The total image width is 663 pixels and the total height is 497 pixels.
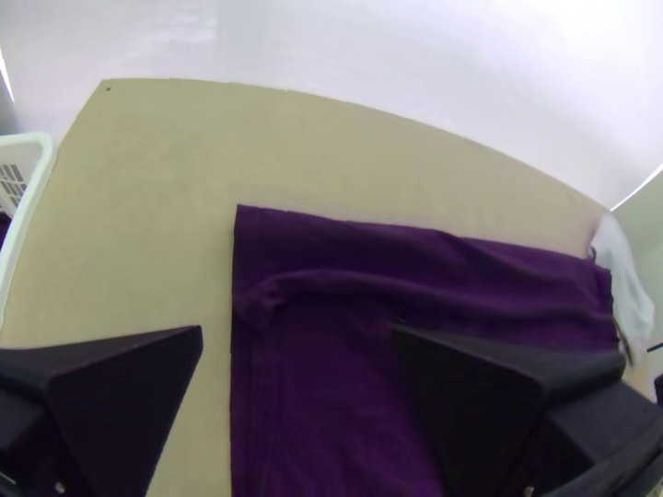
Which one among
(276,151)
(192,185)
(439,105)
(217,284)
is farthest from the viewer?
(439,105)

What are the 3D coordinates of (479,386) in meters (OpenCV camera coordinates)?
(0.035, 0.031, 0.063)

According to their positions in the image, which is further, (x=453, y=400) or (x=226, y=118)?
(x=226, y=118)

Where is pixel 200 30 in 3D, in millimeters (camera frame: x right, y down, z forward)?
(-202, -361, 398)

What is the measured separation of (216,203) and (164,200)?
2.14 inches

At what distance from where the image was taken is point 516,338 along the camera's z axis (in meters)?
0.325

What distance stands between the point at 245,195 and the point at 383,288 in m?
0.163

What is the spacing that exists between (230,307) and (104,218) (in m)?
0.157

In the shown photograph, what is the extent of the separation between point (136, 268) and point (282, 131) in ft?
0.765

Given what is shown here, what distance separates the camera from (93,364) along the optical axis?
0.149ft

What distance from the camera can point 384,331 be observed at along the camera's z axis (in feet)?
0.913

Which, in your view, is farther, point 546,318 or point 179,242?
point 546,318

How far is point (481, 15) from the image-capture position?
38.1 cm

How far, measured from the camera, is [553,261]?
37.3 cm

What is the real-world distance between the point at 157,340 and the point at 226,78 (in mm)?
552

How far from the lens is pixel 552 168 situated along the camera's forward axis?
0.710 meters

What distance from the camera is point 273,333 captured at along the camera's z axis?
0.825 ft

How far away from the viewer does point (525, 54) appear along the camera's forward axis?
0.434m

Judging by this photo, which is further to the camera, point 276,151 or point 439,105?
point 439,105

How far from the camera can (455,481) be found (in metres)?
0.064

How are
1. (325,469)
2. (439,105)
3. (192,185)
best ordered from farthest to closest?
(439,105) → (192,185) → (325,469)

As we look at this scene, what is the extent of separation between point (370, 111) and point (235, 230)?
29.3 centimetres

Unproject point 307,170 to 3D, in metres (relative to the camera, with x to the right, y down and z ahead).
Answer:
(-0.026, -0.087, 0.348)
